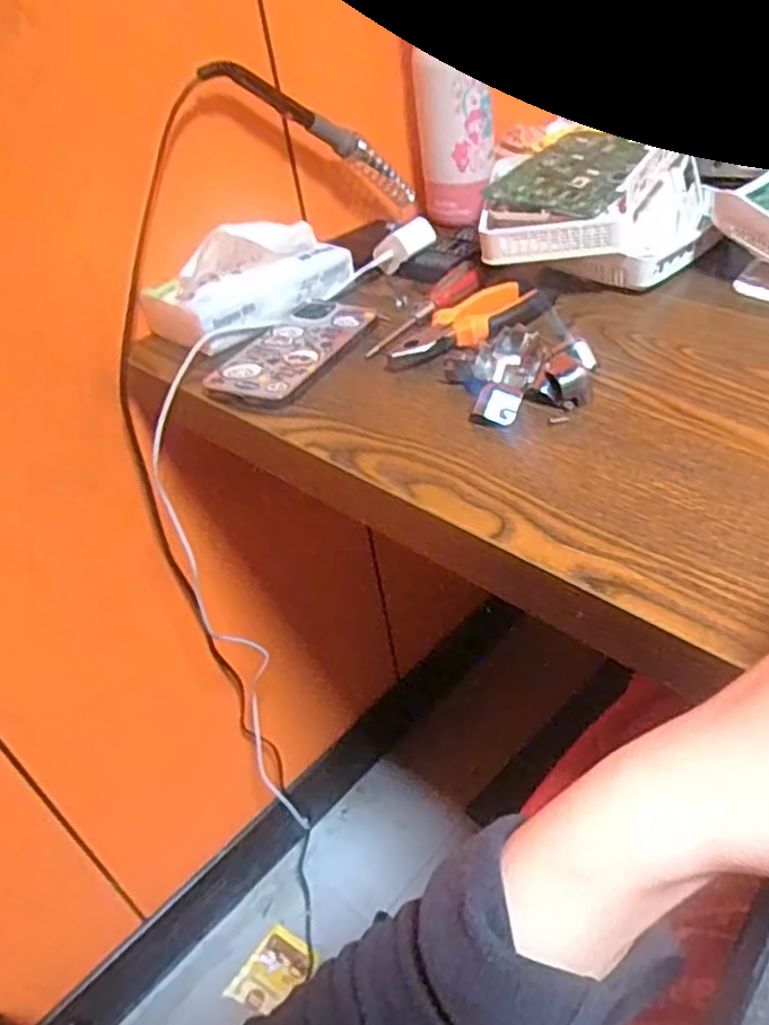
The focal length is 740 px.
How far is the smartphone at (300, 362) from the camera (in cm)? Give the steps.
Opposite edges: (204, 387), (376, 316)
Real size across the view ≈ 14.0 cm
Size in pixels = √((376 − 204)² + (387 − 316)²) = 186 px
Depth = focal length × real size / size in pixels = 740 × 14.0 / 186 = 55.7 cm
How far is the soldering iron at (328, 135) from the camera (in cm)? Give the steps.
Opposite edges: (209, 62), (415, 195)
Real size across the view ≈ 21.1 cm
Size in pixels = √((415 − 209)² + (195 − 62)²) = 245 px
Depth = focal length × real size / size in pixels = 740 × 21.1 / 245 = 63.7 cm
